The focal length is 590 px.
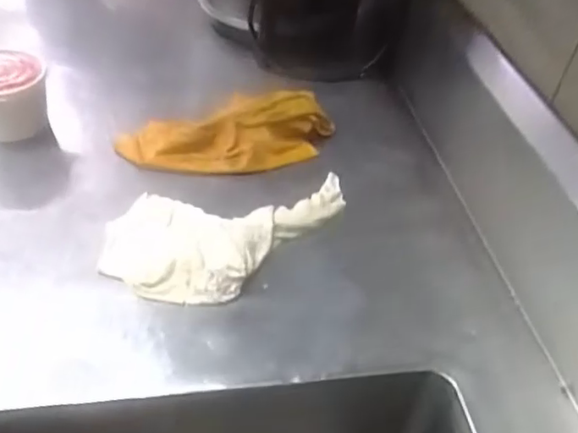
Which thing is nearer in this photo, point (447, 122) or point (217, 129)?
point (217, 129)

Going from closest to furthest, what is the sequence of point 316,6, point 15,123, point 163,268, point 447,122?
point 163,268 < point 15,123 < point 447,122 < point 316,6

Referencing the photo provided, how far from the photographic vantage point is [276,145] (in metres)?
0.761

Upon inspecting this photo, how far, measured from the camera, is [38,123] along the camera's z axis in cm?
71.3

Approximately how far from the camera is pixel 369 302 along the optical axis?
0.599m

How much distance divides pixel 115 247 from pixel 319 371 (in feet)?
0.831

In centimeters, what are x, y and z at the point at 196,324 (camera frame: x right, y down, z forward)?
(-8.9, 10.4, 56.8)

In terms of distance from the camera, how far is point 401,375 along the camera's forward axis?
22.17 inches

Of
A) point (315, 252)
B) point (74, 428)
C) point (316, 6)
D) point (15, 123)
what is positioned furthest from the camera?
point (316, 6)

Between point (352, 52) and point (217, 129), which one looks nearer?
point (217, 129)

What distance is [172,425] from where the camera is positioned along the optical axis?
1.818 feet

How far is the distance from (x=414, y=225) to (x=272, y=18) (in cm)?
43.1

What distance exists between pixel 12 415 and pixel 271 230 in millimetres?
306

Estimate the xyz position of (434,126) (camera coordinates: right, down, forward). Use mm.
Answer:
(209, -130, 851)

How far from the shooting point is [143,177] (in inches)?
27.78

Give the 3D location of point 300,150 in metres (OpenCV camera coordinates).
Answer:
(0.015, -0.087, 0.766)

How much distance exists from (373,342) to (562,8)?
0.380 meters

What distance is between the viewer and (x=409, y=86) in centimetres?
83.9

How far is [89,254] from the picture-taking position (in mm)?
627

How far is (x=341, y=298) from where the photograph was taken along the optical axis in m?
0.593

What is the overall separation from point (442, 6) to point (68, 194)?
0.522m

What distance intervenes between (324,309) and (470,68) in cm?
38.9

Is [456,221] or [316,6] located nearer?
[456,221]
